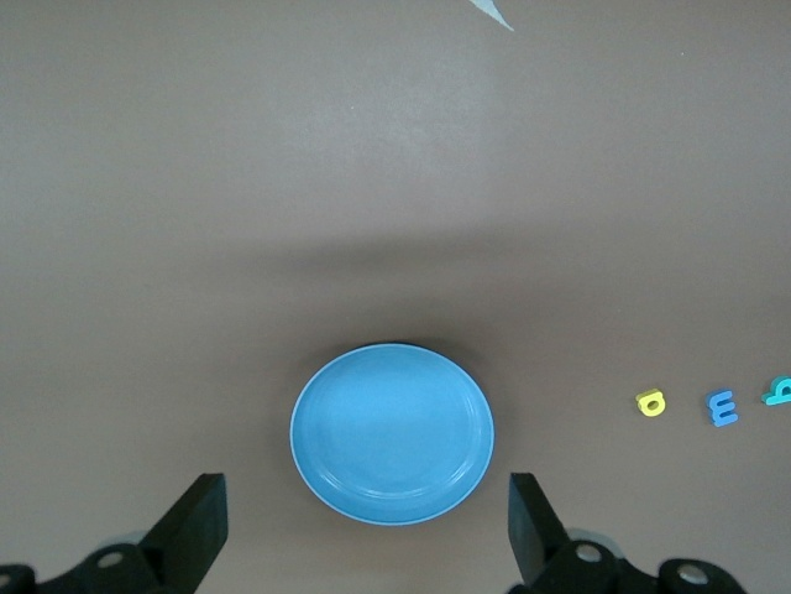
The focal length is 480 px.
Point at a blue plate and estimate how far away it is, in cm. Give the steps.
Pixel: (393, 427)
Edge pixels: (291, 434), (493, 434)
Apparent size = 493 − 291 = 202 px
Physical size ≈ 19.7 cm
Depth = focal length × physical size ÷ apparent size = 480 × 19.7 ÷ 202 = 46.8 cm
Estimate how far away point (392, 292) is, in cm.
45.5
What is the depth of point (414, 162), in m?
0.425
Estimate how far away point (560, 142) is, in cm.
42.1
